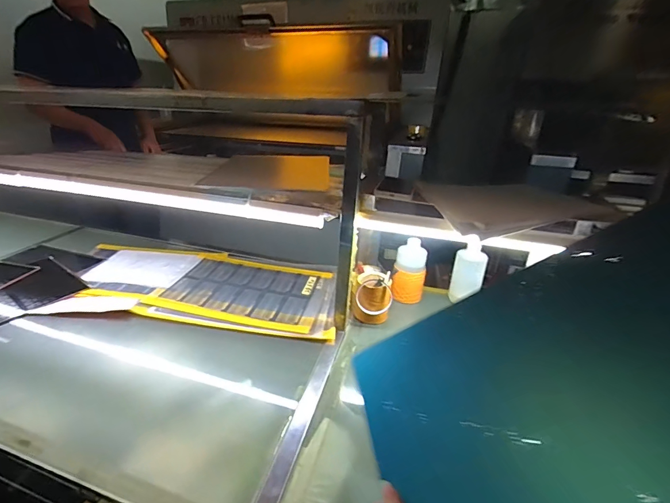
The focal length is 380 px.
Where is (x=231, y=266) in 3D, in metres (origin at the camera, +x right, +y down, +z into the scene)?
(-0.317, 0.047, 1.112)

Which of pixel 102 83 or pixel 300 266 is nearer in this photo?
pixel 300 266

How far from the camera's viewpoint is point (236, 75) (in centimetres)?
219.8

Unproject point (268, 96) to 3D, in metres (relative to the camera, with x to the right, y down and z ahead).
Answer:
(-0.404, -0.917, 2.202)

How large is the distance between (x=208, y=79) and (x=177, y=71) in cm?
18.4

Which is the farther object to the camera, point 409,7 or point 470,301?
point 409,7

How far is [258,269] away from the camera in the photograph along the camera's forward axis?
1.12 meters

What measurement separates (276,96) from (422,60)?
2.715 ft

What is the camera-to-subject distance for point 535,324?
592 millimetres

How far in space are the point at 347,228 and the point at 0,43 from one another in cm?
206.1

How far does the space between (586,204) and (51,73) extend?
1.86m

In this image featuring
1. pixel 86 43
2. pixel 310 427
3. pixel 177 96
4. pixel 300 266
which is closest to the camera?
pixel 310 427

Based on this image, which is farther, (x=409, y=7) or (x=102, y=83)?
(x=409, y=7)

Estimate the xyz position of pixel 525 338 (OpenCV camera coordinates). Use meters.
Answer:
(0.284, 0.132, 0.609)

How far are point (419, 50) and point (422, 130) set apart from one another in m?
0.43

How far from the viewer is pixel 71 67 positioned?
55.01 inches

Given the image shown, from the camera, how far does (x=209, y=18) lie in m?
2.04

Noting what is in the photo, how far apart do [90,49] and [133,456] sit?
1552 millimetres

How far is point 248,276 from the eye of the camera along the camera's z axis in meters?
1.08

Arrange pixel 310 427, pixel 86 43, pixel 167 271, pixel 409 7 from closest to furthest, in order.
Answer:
pixel 310 427
pixel 167 271
pixel 86 43
pixel 409 7

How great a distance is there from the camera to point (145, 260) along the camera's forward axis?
1.09 metres

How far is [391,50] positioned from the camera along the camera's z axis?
1.65 meters

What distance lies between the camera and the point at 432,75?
190.0 cm
